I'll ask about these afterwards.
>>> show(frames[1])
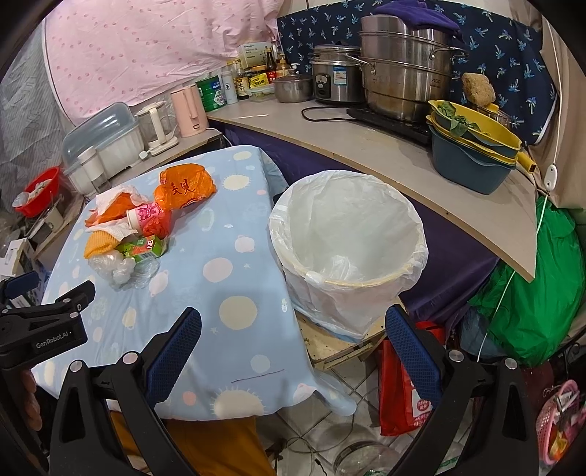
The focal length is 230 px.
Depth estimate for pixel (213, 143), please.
85.0 cm.

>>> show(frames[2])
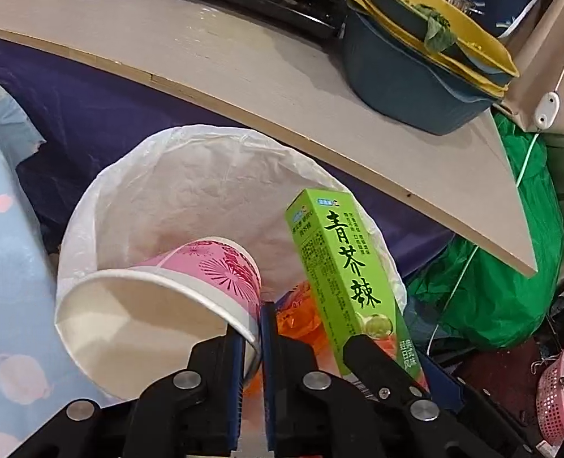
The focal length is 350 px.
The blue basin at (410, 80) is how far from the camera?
33.2 cm.

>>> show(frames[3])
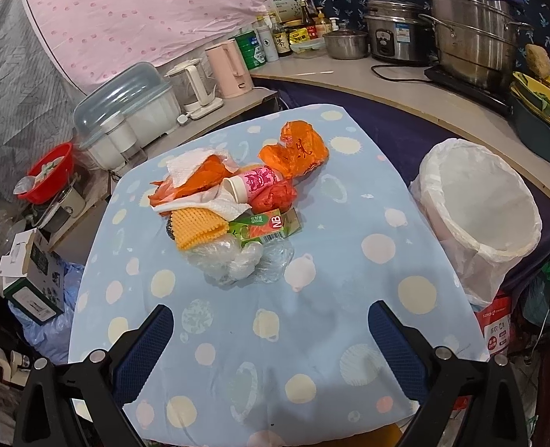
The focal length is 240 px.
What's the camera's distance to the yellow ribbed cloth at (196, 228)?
27.6 cm.

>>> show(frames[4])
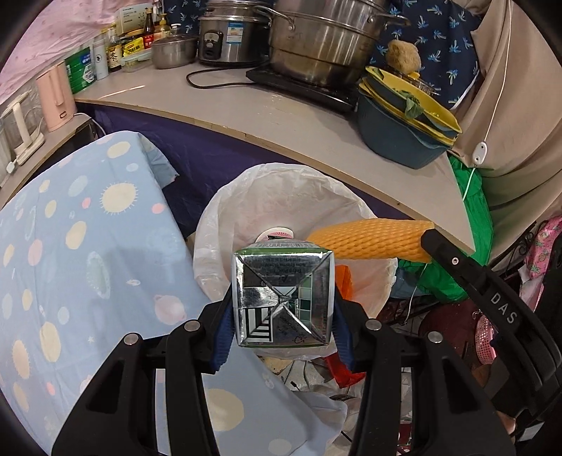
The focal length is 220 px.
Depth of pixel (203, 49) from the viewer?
47.9 cm.

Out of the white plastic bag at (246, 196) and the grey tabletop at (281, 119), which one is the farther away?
The grey tabletop.

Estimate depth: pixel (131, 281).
20.5 cm.

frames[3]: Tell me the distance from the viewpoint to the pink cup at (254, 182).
34.8 cm.

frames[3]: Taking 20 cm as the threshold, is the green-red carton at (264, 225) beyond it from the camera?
Yes.

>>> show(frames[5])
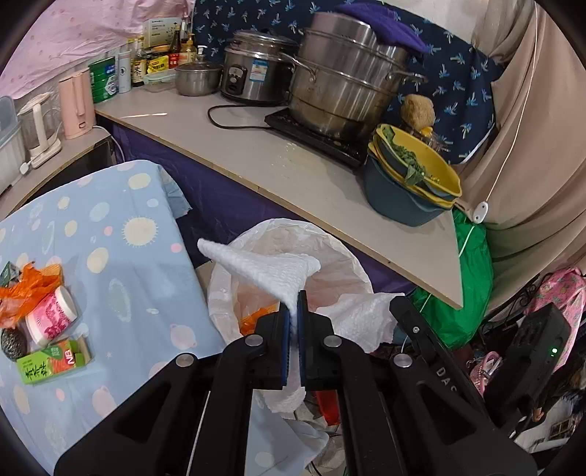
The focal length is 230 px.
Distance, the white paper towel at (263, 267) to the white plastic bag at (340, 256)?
27.6 cm.

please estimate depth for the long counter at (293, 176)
46.0 cm.

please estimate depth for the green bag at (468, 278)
51.3 cm.

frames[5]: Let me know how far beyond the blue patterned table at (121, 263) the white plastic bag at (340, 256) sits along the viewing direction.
11.3 cm.

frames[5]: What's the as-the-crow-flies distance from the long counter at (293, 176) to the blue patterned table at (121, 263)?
36.7 cm.

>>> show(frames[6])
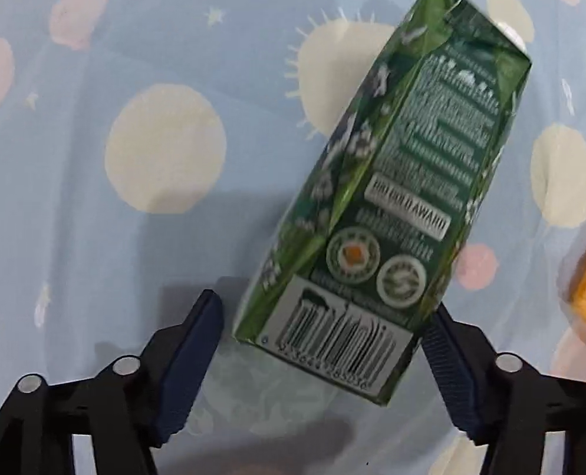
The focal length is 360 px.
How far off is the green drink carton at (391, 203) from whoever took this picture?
9.0 cm.

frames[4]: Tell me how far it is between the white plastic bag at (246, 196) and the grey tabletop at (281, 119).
19.5 cm.

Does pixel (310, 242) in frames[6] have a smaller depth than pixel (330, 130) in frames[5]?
Yes.

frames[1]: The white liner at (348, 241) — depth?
52.5 cm.

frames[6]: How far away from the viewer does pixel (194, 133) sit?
12.8 cm.

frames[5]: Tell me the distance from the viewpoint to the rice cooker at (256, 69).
54.9 cm.

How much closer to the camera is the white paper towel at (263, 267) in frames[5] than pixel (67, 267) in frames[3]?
55.6 cm.

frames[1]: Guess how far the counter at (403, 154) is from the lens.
46.7 cm.

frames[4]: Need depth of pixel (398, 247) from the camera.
15.4 cm.

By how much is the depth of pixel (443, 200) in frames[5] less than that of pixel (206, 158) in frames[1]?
22.9 cm.

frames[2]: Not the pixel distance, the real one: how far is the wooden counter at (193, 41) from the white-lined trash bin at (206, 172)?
17.5 cm.

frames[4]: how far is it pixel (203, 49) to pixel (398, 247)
75.2 cm.

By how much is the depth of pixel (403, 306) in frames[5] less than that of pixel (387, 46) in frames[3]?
42.4 cm.

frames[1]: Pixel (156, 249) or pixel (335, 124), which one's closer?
Pixel (156, 249).

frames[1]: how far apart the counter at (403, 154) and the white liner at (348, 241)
25.6 cm.

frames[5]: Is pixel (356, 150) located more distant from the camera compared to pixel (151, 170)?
Yes.

